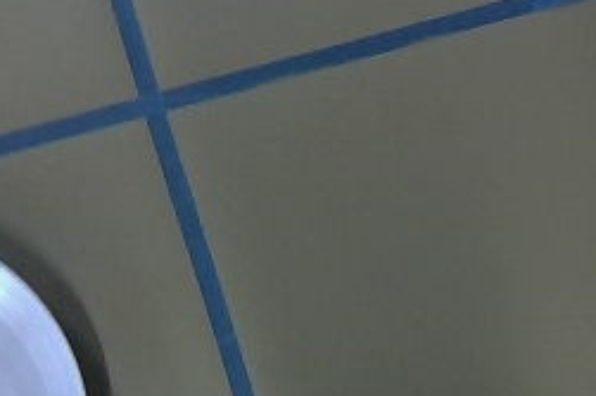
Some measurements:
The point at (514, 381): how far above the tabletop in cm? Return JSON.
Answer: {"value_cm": 0.0}
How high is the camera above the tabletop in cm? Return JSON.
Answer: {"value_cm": 53.7}
